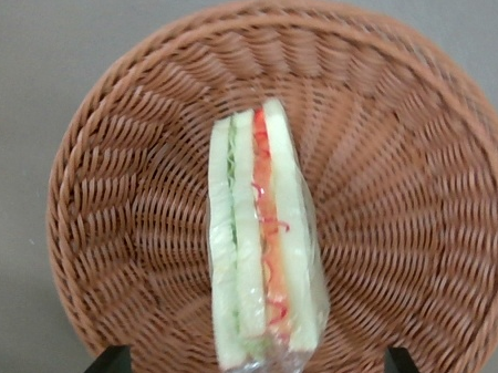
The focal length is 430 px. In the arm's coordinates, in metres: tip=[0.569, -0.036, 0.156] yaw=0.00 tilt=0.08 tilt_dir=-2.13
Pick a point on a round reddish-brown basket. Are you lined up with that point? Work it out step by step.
Round reddish-brown basket: pixel (434, 223)
Where the gripper would land: (268, 315)
Error right in the image: about 0.104 m
Error up in the image: about 0.015 m
Image right, in the arm's axes = (cos(yaw), sin(yaw)) = (cos(0.00), sin(0.00)) = (1.000, 0.000)
Image up, in the arm's axes = (-sin(yaw), cos(yaw)) = (0.000, 1.000)
Move = error right * image right + error up * image up = 0.104 * (1.000, 0.000) + 0.015 * (0.000, 1.000) = (0.104, 0.015) m
Goal = tip + move = (0.569, -0.036) + (0.104, 0.015) = (0.673, -0.021) m
Distance to move = sqrt(0.104^2 + 0.015^2) = 0.105 m
Lined up (within 0.02 m)? 0.105 >= 0.02, so no
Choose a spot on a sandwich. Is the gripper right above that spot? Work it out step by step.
Sandwich: pixel (266, 242)
Where the gripper would land: (268, 315)
Error right in the image: about -0.003 m
Error up in the image: about 0.027 m
Image right, in the arm's axes = (cos(yaw), sin(yaw)) = (cos(0.00), sin(0.00)) = (1.000, 0.000)
Image up, in the arm's axes = (-sin(yaw), cos(yaw)) = (0.000, 1.000)
Move = error right * image right + error up * image up = -0.003 * (1.000, 0.000) + 0.027 * (0.000, 1.000) = (-0.003, 0.027) m
Goal = tip + move = (0.569, -0.036) + (-0.003, 0.027) = (0.566, -0.009) m
Distance to move = sqrt((-0.003)^2 + 0.027^2) = 0.027 m
Lined up (within 0.02 m)? 0.027 >= 0.02, so no
